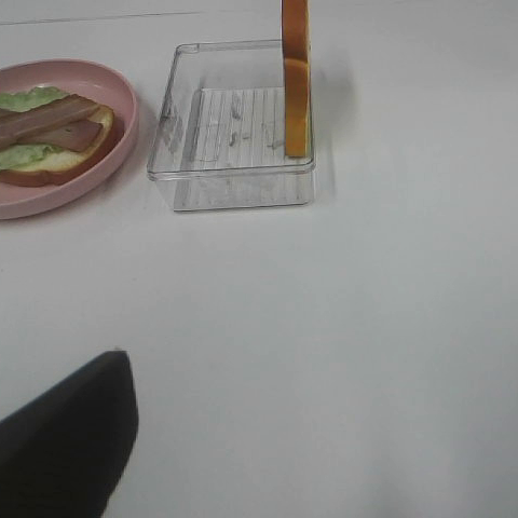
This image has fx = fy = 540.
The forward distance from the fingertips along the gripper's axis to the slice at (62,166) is 0.358 meters.
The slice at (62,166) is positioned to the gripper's left.
